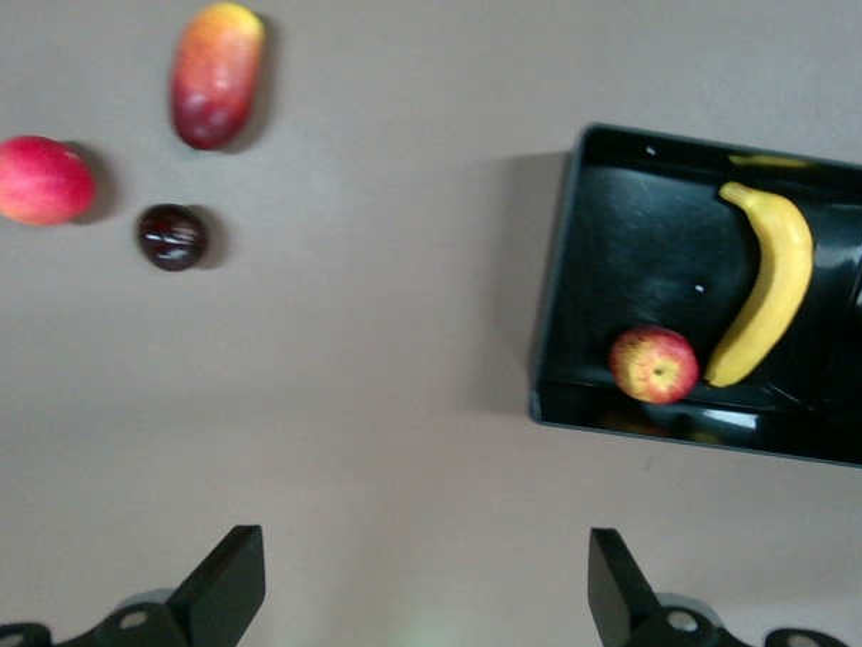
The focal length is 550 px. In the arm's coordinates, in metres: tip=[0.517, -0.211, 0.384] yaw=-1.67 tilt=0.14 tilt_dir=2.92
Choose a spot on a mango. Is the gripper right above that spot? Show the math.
Mango: at (220, 49)
Where the gripper would land: (456, 320)
Error right in the image ≈ -0.184 m
Error up in the image ≈ 0.234 m
Image right, in the arm's axes = (cos(yaw), sin(yaw)) = (cos(-1.67), sin(-1.67)) = (-0.099, -0.995)
Image up, in the arm's axes = (-sin(yaw), cos(yaw)) = (0.995, -0.099)
Move = error right * image right + error up * image up = -0.184 * (-0.099, -0.995) + 0.234 * (0.995, -0.099) = (0.251, 0.160) m
New position = tip + move = (0.517, -0.211) + (0.251, 0.160) = (0.768, -0.051) m
Length of the move = sqrt(0.251^2 + 0.160^2) = 0.298 m
Lined up (within 0.02 m)? 0.298 >= 0.02, so no
